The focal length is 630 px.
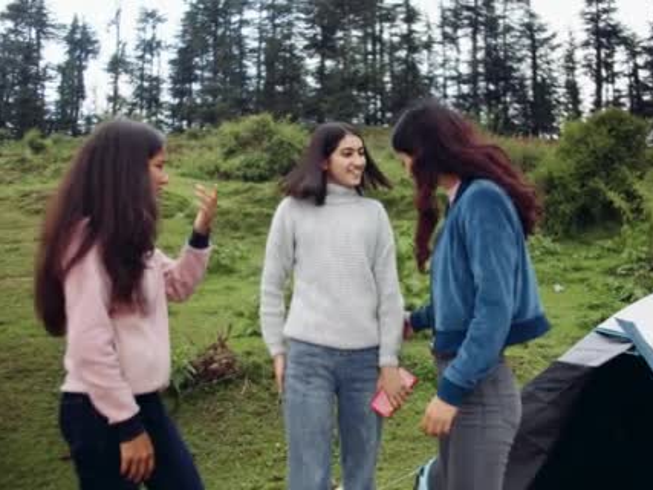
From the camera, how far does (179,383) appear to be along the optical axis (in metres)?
4.47

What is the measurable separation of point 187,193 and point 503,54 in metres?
25.7

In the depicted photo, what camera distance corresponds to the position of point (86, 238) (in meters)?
1.70

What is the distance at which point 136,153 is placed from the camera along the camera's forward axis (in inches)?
71.3

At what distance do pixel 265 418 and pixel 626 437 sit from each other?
226 centimetres

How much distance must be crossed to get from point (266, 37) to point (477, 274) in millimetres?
32571

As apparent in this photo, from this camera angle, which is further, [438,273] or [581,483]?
[581,483]

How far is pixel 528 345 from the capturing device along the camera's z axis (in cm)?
563

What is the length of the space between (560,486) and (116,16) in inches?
1540

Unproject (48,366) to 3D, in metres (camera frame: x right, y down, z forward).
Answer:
(-2.12, 0.93, 4.88)

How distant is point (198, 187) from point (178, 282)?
359 mm

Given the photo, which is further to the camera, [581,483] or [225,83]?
[225,83]

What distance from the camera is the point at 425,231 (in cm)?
228

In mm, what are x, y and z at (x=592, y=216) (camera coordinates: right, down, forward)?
(4463, -475, 10527)

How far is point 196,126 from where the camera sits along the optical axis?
3230cm

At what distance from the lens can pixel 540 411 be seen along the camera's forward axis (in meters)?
3.01

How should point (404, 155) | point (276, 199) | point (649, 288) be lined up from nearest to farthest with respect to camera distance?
point (404, 155)
point (649, 288)
point (276, 199)

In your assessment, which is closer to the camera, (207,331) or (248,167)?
(207,331)

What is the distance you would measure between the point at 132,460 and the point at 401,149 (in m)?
1.21

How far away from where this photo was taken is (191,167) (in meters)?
14.5

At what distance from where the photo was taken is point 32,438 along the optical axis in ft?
13.1

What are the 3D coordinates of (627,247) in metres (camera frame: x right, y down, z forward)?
(4.25, 0.03, 8.85)

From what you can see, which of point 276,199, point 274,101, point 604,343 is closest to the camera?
point 604,343
